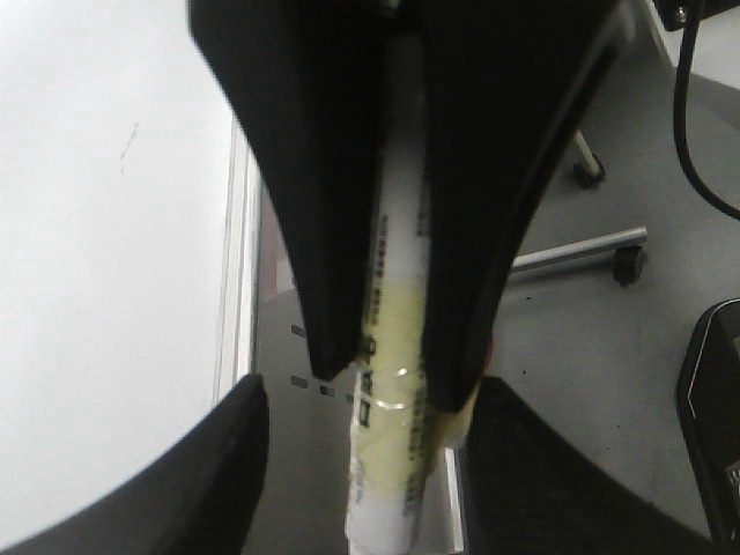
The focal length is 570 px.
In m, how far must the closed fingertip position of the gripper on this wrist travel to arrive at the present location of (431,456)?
0.015

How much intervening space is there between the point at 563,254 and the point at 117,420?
954 millimetres

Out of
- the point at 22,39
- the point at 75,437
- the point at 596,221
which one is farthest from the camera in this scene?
the point at 596,221

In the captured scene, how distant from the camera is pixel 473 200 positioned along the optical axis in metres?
0.085

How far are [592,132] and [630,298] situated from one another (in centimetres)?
37.6

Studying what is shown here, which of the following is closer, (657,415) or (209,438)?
(209,438)

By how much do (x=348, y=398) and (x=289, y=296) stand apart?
0.383 ft

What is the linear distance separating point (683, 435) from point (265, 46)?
105.2 cm

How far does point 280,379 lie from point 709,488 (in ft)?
2.556

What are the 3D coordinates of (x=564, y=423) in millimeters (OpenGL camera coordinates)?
(349, -304, -1031)

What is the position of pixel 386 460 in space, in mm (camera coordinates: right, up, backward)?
(3, -41, -113)

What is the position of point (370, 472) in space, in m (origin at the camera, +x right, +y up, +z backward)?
(0.000, -0.044, -0.116)

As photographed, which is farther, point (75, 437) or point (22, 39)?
point (22, 39)

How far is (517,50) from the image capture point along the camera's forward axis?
7.3 centimetres

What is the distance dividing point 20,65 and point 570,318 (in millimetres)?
990

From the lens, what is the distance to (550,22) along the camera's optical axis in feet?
0.229

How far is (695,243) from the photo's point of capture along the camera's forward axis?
104.3 centimetres

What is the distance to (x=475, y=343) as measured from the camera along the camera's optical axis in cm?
9.9

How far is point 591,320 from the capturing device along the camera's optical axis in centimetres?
107.8

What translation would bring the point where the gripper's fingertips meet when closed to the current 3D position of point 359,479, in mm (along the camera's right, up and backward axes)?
(-2, -13, -2)

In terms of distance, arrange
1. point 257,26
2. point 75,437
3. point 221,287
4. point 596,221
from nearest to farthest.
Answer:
point 257,26 < point 75,437 < point 221,287 < point 596,221

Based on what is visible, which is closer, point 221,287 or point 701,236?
point 221,287

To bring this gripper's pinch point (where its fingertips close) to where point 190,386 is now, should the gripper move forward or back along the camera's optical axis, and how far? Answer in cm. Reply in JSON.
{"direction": "forward", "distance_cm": 17.3}

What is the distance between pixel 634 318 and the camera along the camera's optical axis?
41.10 inches

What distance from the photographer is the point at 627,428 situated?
3.221 feet

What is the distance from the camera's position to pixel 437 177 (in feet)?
0.281

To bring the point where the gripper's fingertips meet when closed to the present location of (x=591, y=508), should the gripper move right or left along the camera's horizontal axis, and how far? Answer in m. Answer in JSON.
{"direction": "right", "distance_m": 0.028}
